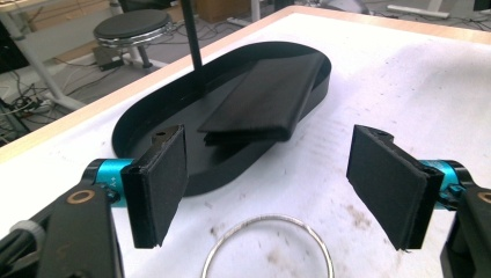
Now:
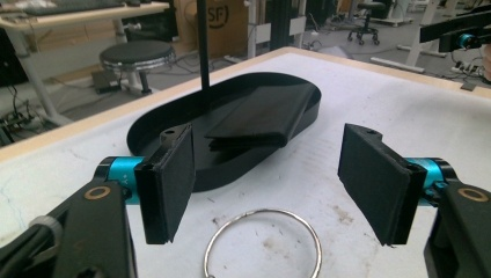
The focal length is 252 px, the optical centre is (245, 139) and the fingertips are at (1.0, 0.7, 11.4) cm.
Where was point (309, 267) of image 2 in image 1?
out of view
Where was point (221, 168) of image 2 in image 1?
[218, 168]
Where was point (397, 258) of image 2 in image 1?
[423, 270]
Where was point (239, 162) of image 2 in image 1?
[237, 160]
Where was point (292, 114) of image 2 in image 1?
[296, 97]
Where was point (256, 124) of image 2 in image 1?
[255, 113]
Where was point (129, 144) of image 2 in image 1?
[115, 143]
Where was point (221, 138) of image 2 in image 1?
[216, 132]
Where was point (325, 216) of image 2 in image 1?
[338, 219]
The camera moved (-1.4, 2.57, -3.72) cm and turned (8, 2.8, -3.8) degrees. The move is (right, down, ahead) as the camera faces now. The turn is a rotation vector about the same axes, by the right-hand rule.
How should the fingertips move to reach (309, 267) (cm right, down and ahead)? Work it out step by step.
Same point in image 1: out of view, so can't triangulate
Estimated depth ≈ 19.0 cm
Right of the camera ≈ 4.8 cm
Down from the camera ≈ 9.8 cm
From the fingertips = (right, down, depth) − fingertips = (4.8, 9.8, 19.0) − (1.0, 0.7, 11.4) = (3.8, 9.1, 7.6) cm
Between the fingers? no
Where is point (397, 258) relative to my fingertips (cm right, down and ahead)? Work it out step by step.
Same point in image 1: (423, 270)
Lens distortion: small
Without the rotation = (423, 270) rotated by (-8, -2.8, 3.8) degrees = (409, 325)
Disparity in y = 325 − 258 = 67 px
Pixels from centre = 325 − 139 = 186 px
Depth = (focal length × move down − pixels from centre × move ahead) / disparity = (252 × 2.57 − 186 × (-3.72)) / 67 = (647.64 − (-691.92)) / 67 = 1339.56 / 67 = 20.0 cm
Right of the camera ≈ 12.2 cm
Down from the camera ≈ 9.6 cm
From the fingertips = (right, down, depth) − fingertips = (12.2, 9.6, 20.0) − (1.0, 0.7, 11.4) = (11.2, 8.9, 8.6) cm
Between the fingers? no
